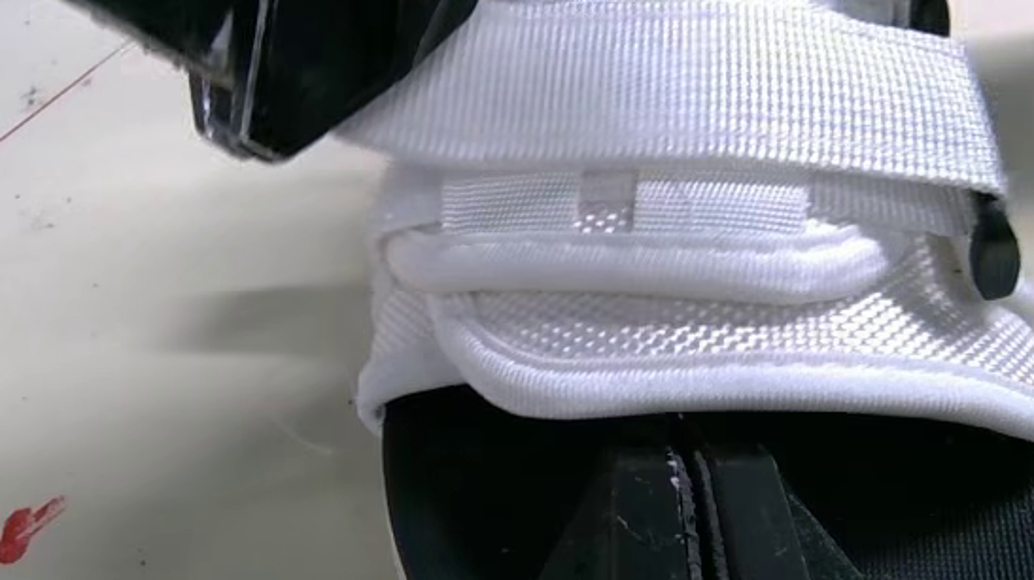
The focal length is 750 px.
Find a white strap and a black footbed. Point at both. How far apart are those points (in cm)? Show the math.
White strap: pixel (645, 68), depth ~ 9.1 cm
Black footbed: pixel (947, 512), depth ~ 10.2 cm
Gap across the image ~ 7.1 cm
Depth gap = 10.2 - 9.1 = 1.1 cm
Total distance = sqrt(gap across the image**2 + depth gap**2) = sqrt(7.1**2 + 1.1**2) = 7.2 cm
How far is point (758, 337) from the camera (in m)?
0.086
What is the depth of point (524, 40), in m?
0.093
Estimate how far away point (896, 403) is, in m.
0.085
